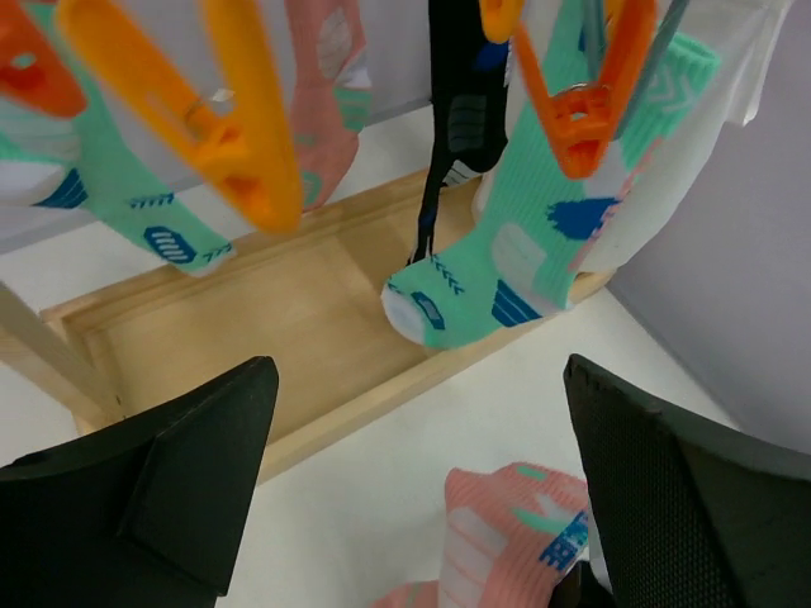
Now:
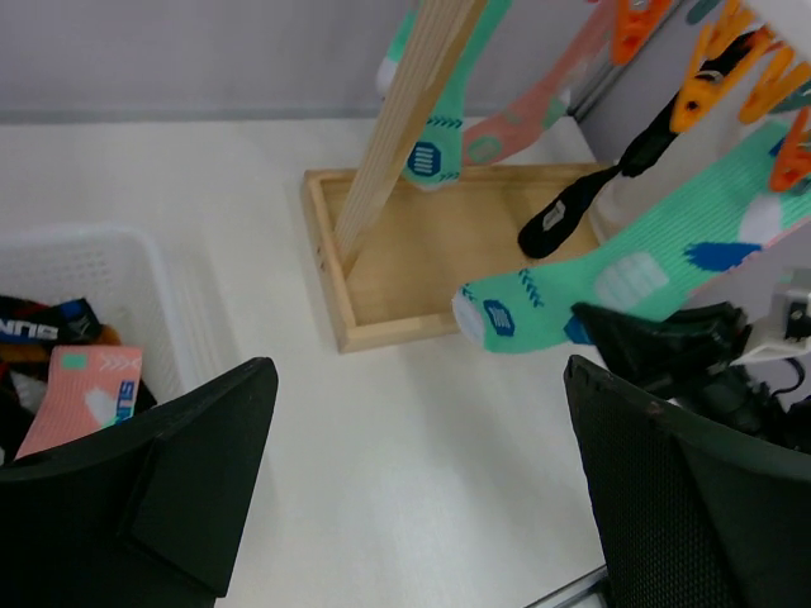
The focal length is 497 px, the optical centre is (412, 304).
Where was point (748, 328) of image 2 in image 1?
moved
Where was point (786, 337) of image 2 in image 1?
moved
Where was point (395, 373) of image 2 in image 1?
hidden
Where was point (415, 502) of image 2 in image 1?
out of view
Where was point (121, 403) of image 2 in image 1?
out of view
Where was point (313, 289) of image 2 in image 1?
hidden
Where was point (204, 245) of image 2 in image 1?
out of view
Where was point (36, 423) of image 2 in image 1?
out of view
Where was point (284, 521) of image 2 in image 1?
out of view
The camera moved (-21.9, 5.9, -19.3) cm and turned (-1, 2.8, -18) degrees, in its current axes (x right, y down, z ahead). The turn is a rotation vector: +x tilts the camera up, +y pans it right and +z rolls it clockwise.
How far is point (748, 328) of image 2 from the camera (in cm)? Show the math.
In image 1: it moved, so can't triangulate
Depth ≈ 37.3 cm
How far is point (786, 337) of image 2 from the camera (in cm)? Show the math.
In image 1: it moved, so can't triangulate
Depth ≈ 34.0 cm
